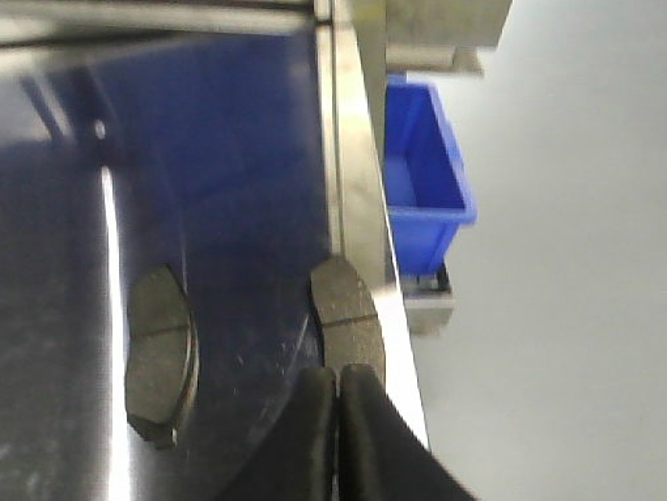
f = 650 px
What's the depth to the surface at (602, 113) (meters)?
I'd say 1.660 meters.
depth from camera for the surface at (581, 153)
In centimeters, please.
It's about 156.8 centimeters away.
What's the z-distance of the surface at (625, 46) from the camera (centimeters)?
The depth is 184.4 centimeters.
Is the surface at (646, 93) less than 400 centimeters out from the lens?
Yes
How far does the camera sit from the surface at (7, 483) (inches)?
It's 12.2 inches away.
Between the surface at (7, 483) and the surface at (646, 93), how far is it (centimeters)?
About 177.6 centimeters.
